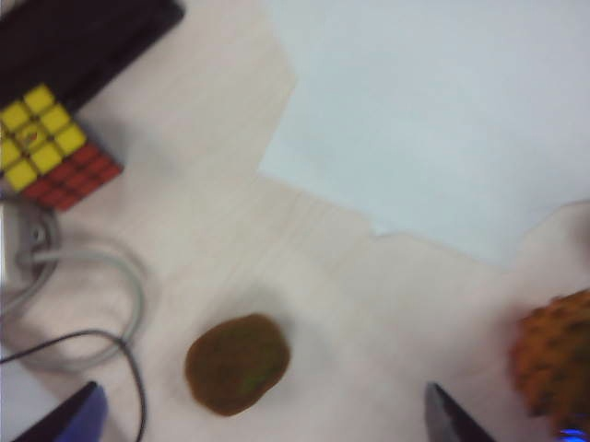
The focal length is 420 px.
Q1. In 3D, how far are the fingertips from the coloured cube?
1. 6 in
2. 10 in
3. 26 in
4. 16 in
A1. 2.

